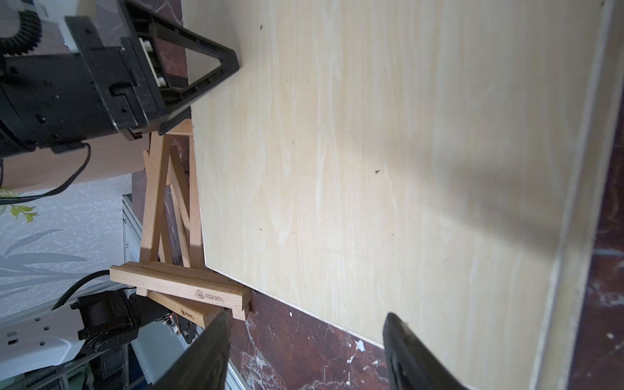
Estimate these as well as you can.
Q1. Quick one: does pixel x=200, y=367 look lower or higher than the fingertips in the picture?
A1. Lower.

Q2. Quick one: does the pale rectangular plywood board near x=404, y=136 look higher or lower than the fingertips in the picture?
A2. Higher.

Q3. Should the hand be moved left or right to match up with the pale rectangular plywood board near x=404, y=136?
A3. Right.

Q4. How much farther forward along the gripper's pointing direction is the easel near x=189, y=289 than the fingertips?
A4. About 5.0 in.

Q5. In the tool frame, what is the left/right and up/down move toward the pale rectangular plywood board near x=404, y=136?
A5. 2.3 in to the right and 2.3 in up.

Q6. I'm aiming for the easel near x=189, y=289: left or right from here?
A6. Left.

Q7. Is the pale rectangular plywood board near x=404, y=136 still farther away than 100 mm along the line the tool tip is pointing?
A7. No.

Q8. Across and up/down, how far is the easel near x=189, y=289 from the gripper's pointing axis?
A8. 5.6 in to the left and 4.9 in down.

